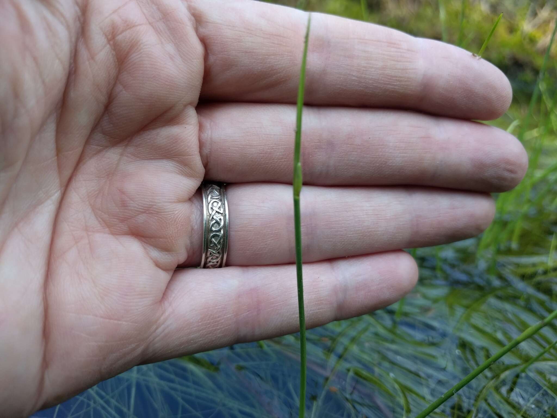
<question>longest dimension the silver ring at column 215, row 225
Report lengths in inches.</question>
<answer>0.8 inches</answer>
<question>How much distance separates the camera from the silver ring at column 215, row 225?
[A] 7.0 inches
[B] 4.6 inches</question>
<answer>[A]</answer>
